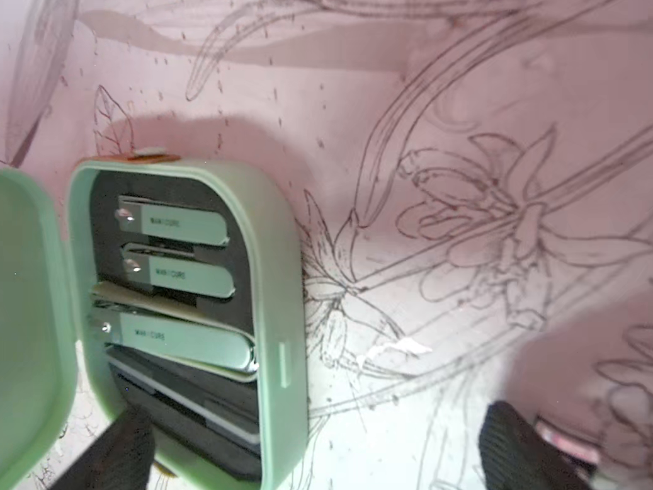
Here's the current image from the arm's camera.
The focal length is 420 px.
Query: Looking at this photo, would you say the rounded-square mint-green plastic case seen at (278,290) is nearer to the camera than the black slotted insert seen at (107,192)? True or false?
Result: True.
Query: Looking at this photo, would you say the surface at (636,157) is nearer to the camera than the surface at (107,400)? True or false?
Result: True.
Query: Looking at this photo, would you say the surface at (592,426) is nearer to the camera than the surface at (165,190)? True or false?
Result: True.
